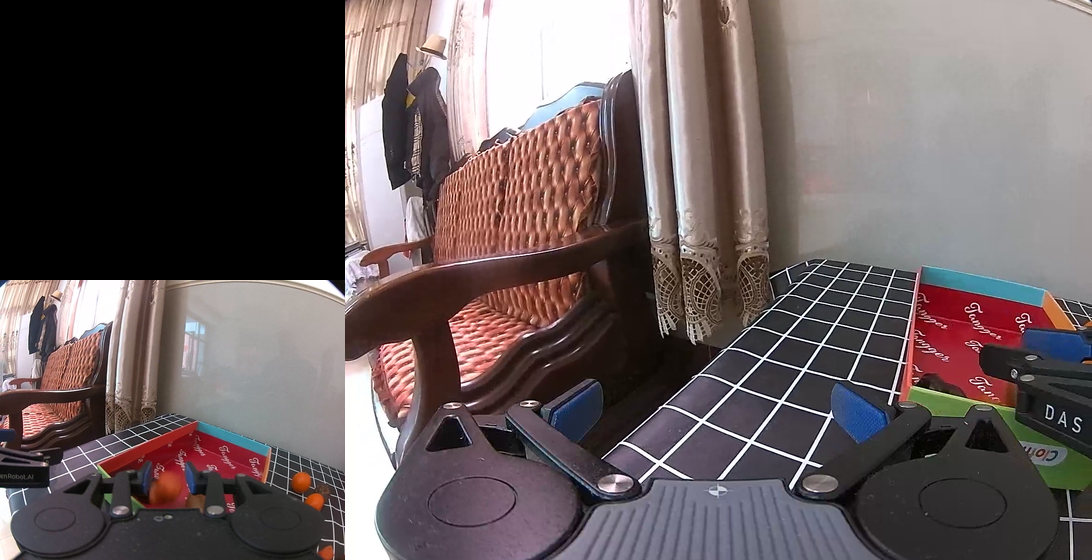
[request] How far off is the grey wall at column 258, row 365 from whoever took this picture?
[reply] The camera is 0.408 m from the grey wall at column 258, row 365.
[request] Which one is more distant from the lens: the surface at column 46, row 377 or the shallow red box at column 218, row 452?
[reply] The surface at column 46, row 377 is farther.
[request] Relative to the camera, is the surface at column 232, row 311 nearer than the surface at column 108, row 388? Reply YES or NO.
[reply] YES
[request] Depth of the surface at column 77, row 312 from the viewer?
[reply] About 1.217 m.
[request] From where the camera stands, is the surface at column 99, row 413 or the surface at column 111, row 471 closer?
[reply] The surface at column 111, row 471 is nearer.
